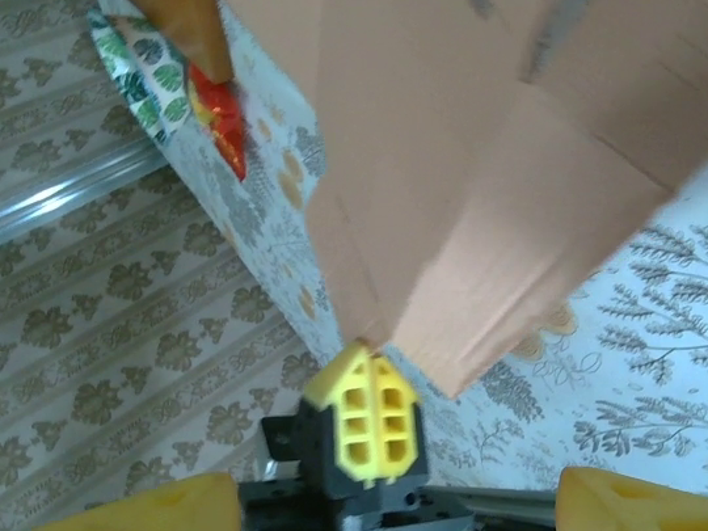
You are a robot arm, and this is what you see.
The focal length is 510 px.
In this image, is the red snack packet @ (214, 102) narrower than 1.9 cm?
no

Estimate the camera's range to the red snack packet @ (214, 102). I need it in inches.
15.8 in

